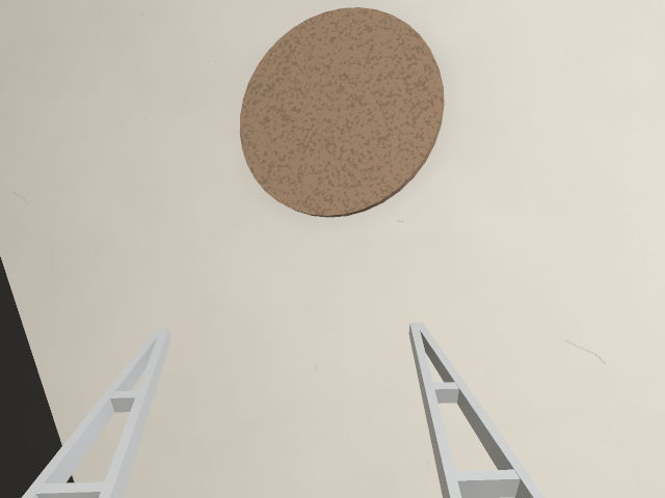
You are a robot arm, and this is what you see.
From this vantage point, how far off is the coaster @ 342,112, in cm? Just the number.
25
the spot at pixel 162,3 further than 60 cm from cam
no
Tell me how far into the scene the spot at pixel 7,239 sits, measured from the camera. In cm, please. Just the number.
32
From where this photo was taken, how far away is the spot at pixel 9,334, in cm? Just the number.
156
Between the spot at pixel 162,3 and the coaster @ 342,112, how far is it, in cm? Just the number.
13
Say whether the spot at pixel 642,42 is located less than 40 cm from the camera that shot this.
yes
